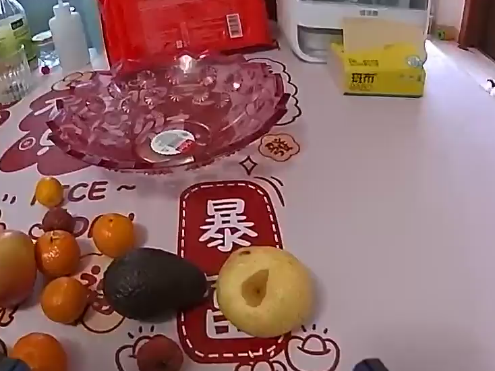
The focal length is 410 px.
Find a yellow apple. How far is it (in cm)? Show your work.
Pixel: (262, 288)
Endpoints: (216, 292), (313, 292)
Span in pixels = 313 - 216 = 97 px
Physical span ≈ 7.0 cm
Depth = focal length * physical span / span in pixels = 410 * 7.0 / 97 = 29.6 cm
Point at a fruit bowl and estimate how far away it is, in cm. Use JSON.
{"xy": [187, 111], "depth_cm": 53.7}
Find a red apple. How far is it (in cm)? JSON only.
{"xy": [4, 260], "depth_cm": 31.5}
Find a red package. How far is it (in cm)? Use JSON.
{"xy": [214, 8], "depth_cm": 59.9}
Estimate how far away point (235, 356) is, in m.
0.31
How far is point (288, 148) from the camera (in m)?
0.47
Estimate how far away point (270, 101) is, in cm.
44.3
